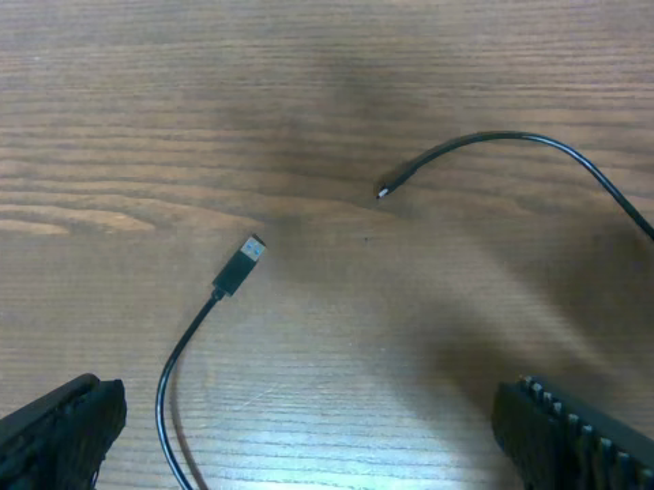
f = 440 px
Input: If you stretched a string from pixel (29,226) straight to pixel (232,161), how long would it be?
A) 0.041m
B) 0.078m
C) 0.021m
D) 0.148m
Output: D)
Input: From where this photo was taken, how far away is pixel (102,174)?
A) 0.548m
B) 0.990m
C) 0.303m
Output: C)
Input: Compute the depth of pixel (89,95) in camera coordinates.
A) 0.315m
B) 0.729m
C) 0.479m
Output: A)
Input: What's the distance from my viewpoint to pixel (29,226)?
A) 0.297m
B) 0.549m
C) 1.015m
Output: A)
